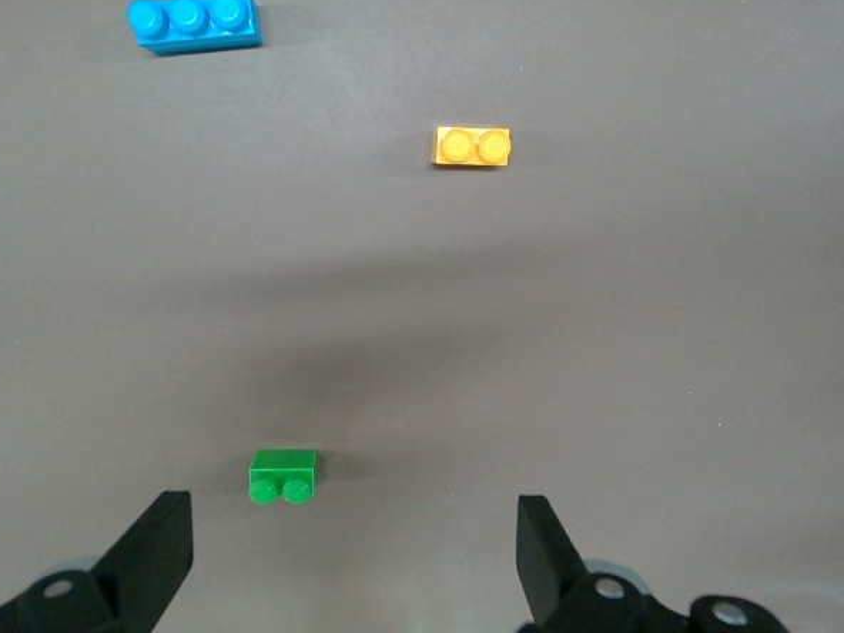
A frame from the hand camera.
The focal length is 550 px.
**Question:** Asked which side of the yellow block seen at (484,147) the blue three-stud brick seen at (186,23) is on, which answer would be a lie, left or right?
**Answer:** right

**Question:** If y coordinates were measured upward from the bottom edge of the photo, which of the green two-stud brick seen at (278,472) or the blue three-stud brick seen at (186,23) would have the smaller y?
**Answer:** the green two-stud brick

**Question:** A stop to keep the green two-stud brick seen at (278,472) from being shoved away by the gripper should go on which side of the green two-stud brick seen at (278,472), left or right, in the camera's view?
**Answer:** left

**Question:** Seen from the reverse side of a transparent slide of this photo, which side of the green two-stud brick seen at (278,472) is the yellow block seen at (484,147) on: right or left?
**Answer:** left

